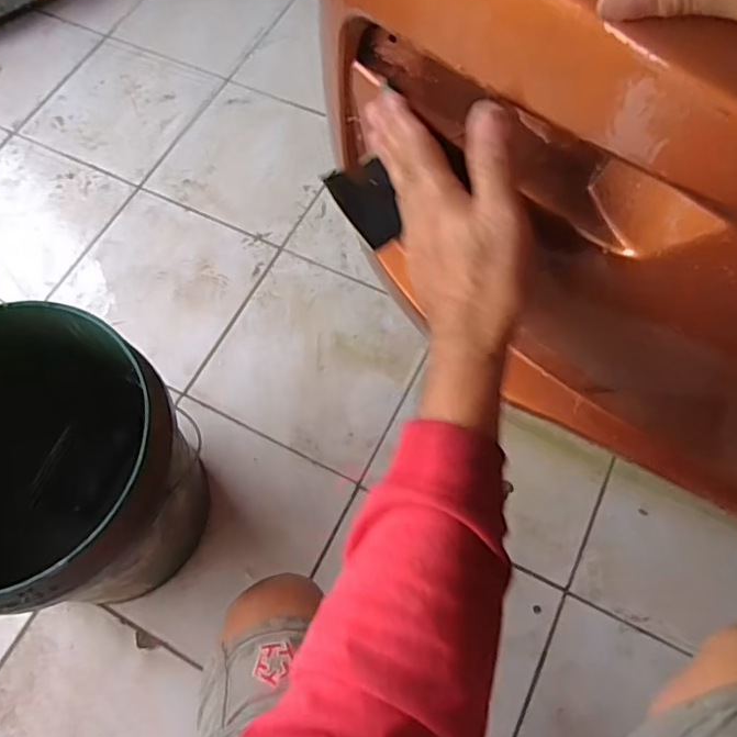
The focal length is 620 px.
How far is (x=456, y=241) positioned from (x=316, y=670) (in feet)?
0.79

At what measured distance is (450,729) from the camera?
30.3cm

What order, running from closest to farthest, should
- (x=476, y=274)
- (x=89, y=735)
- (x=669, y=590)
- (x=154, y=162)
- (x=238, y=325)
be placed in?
(x=476, y=274)
(x=89, y=735)
(x=669, y=590)
(x=238, y=325)
(x=154, y=162)

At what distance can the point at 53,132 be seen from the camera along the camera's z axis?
1141 millimetres

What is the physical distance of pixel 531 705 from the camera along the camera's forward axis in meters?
0.76

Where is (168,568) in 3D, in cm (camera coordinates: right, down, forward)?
(-26.6, 26.6, 80.8)

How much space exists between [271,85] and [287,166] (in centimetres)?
20.8

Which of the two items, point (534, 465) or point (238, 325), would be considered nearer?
point (534, 465)

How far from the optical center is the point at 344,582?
34.0 centimetres

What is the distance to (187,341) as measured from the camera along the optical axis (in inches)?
37.78

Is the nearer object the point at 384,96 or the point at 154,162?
the point at 384,96

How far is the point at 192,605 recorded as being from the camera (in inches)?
32.01

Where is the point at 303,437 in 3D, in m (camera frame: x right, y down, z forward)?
(-0.097, 0.102, 0.906)

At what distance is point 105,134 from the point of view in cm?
114.1

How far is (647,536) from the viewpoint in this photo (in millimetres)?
851

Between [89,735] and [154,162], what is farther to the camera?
[154,162]

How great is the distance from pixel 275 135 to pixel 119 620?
2.804ft

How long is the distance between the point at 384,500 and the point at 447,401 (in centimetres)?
6.5

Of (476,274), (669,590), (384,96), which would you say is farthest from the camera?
(669,590)

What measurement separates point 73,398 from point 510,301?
0.52m

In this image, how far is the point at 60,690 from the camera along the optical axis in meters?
0.76

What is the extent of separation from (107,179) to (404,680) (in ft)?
3.50

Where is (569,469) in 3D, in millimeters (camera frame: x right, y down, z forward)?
(281, 141, 882)
